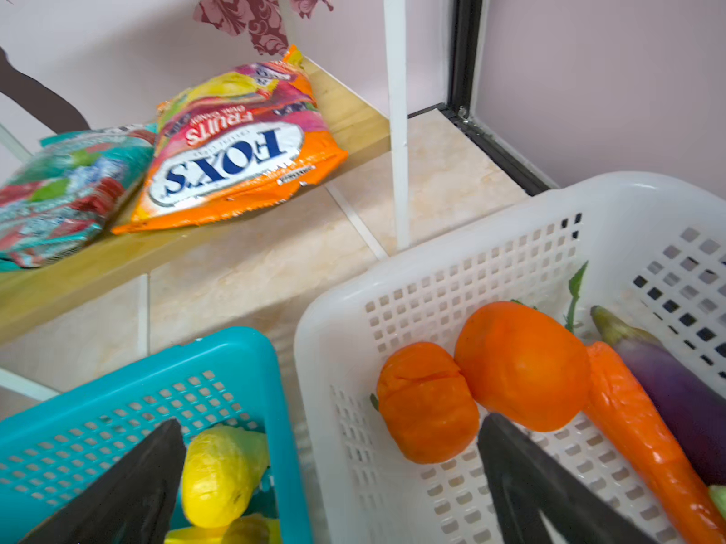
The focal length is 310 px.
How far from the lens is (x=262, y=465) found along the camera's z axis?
0.215m

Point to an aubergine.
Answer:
(709, 400)

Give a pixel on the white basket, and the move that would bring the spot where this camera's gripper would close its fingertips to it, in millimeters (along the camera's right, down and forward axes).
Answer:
[449,245], offset (68, -64, 115)

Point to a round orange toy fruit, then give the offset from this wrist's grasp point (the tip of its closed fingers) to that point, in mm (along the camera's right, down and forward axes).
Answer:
(521, 363), offset (102, 3, 95)

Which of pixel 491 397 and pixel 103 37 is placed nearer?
pixel 491 397

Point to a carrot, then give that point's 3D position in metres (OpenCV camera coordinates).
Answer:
[644,423], at (0.164, 0.083, 0.203)

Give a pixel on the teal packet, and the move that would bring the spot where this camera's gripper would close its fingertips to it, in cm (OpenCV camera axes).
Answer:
(36, 207), offset (-18.7, -8.3, 6.8)

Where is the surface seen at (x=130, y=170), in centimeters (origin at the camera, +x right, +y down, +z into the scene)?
(-16.0, -6.5, 19.1)

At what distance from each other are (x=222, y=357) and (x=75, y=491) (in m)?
0.169

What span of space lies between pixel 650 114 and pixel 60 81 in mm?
685

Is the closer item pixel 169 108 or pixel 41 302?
pixel 41 302

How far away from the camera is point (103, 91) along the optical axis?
0.387m

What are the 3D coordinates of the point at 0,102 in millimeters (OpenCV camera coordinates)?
(-494, -216, 355)

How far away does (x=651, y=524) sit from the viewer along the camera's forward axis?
0.665 feet

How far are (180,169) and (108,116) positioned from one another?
0.397 metres

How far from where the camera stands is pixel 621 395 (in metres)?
0.209

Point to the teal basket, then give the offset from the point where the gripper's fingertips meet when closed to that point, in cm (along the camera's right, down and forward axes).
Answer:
(190,352), offset (-10.1, 0.2, 9.3)

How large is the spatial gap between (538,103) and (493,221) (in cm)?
30.2

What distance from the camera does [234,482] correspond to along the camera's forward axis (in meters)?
0.194

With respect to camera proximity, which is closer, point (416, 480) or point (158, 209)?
point (158, 209)

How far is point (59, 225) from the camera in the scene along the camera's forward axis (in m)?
0.155

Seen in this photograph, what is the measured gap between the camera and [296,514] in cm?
13.4

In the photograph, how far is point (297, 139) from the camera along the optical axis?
169 millimetres
